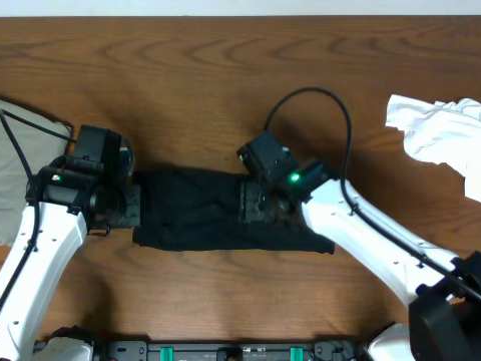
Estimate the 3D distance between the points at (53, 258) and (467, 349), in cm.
41.6
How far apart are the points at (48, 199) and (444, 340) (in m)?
0.426
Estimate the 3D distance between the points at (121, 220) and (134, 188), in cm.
5.3
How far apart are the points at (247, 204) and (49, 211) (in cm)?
35.1
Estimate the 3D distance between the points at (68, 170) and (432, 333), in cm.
42.2
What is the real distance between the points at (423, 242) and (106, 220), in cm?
41.4
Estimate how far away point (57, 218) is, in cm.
50.3
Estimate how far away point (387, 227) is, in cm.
49.8
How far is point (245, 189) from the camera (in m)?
0.785
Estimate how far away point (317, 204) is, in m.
0.553
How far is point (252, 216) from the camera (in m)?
0.758
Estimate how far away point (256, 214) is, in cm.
75.9
